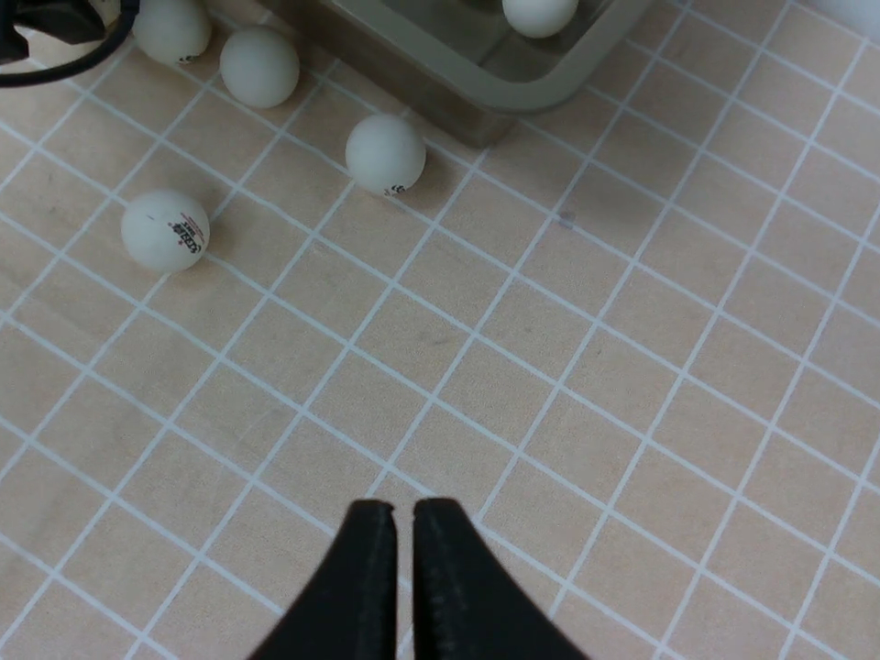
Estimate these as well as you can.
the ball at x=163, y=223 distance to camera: 14.8 inches
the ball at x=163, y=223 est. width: 1.5 inches
